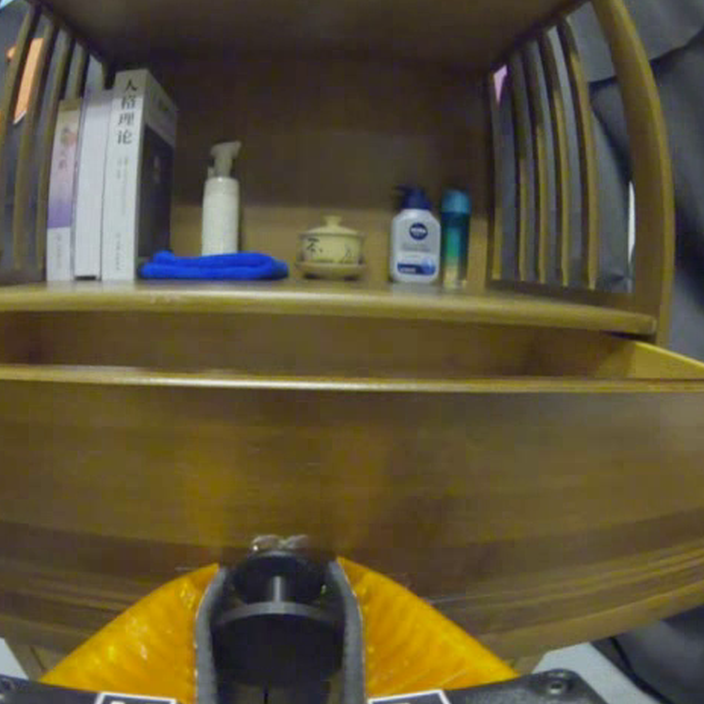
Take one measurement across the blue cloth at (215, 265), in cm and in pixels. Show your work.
True size ≈ 14.5 cm
Edge pixels: (143, 264), (286, 267)
Size in the image = √((286 - 143)² + (267 - 264)²) = 143 px
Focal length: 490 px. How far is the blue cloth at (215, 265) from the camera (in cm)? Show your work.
Depth = focal length · true size / size in the image = 490 · 14.5 / 143 = 49.7 cm
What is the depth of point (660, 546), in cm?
14.4
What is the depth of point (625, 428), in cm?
13.2
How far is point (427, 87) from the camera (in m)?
0.540
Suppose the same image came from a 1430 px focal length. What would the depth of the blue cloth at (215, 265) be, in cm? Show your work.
Depth = focal length · true size / size in the image = 1430 · 14.5 / 143 = 145.0 cm
